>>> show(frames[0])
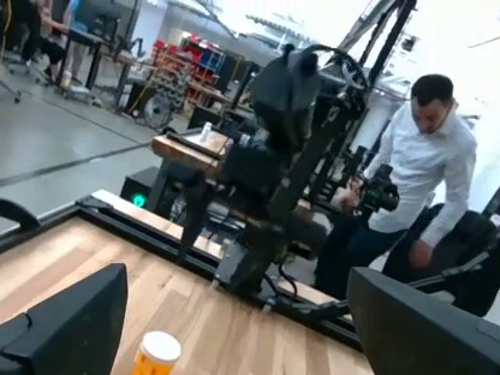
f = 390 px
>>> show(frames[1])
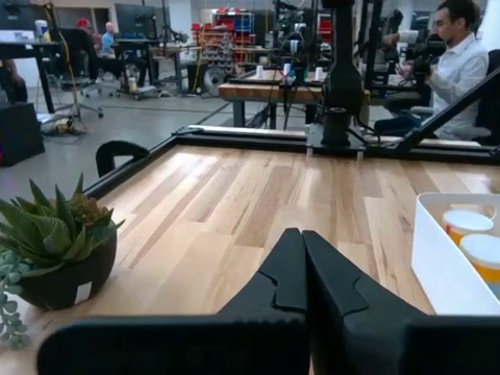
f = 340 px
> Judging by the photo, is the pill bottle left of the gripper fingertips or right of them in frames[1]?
right
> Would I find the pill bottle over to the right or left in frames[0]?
left
